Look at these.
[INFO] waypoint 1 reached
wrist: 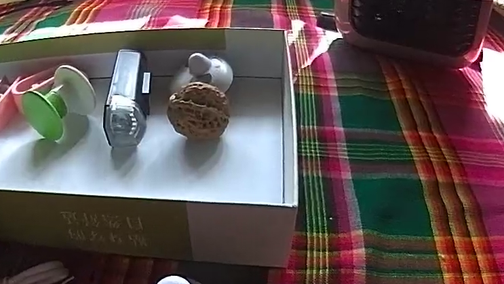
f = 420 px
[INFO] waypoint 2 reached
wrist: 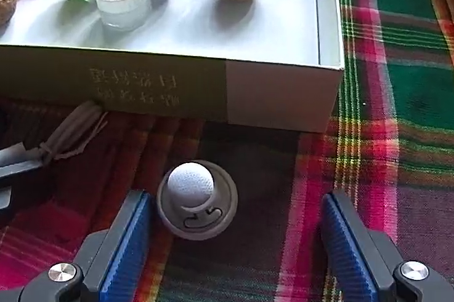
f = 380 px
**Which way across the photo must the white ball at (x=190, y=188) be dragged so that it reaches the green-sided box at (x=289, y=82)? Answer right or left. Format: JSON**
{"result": "right"}

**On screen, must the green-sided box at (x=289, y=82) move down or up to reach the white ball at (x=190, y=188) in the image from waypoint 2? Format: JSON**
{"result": "down"}

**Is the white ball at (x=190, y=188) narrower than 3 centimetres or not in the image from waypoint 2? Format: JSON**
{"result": true}

